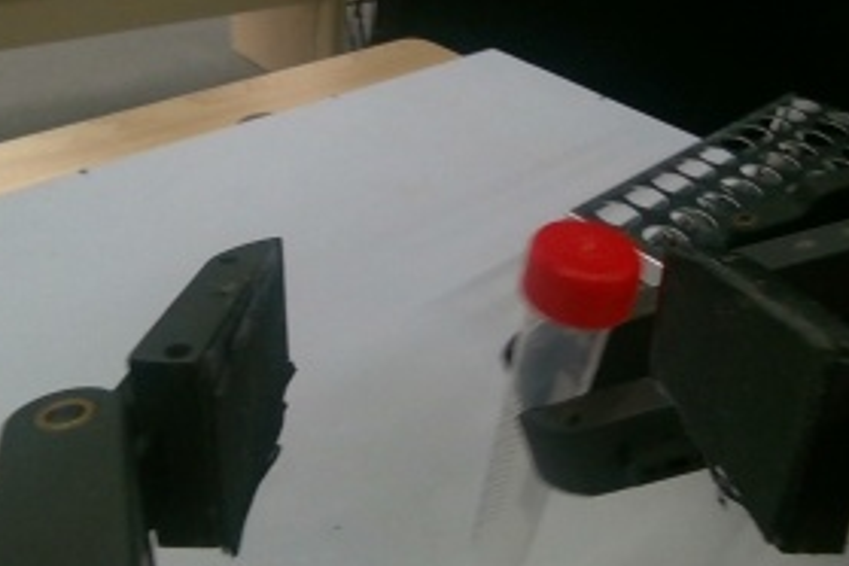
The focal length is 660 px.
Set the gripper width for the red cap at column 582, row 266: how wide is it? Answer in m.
0.02 m

